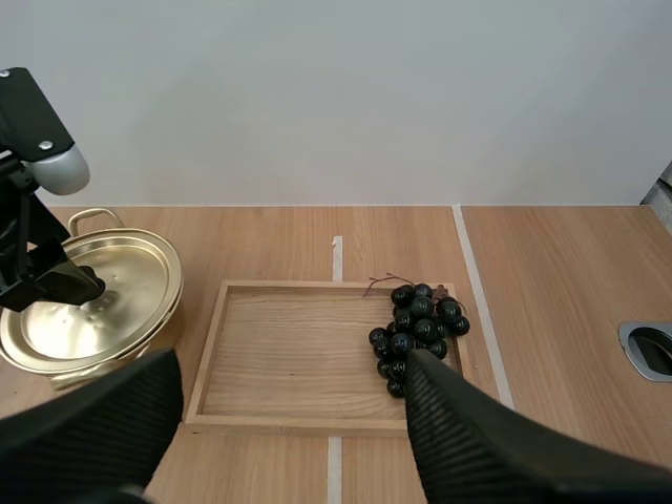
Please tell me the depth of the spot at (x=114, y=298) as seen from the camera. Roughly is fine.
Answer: The distance from the camera to the spot at (x=114, y=298) is 387 mm.
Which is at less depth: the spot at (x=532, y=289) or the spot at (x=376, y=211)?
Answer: Checking the spot at (x=532, y=289) against the spot at (x=376, y=211), the one with less depth is the spot at (x=532, y=289).
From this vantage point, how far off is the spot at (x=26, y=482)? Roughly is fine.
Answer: The depth at the spot at (x=26, y=482) is 61 mm.
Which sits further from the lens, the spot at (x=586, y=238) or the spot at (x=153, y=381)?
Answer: Between the spot at (x=153, y=381) and the spot at (x=586, y=238), the one lying at greater depth is the spot at (x=586, y=238).
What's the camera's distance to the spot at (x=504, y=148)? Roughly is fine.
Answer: The spot at (x=504, y=148) is at a depth of 502 mm.
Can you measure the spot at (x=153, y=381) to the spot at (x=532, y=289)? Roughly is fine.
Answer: The real-world distance between the spot at (x=153, y=381) and the spot at (x=532, y=289) is approximately 468 mm.
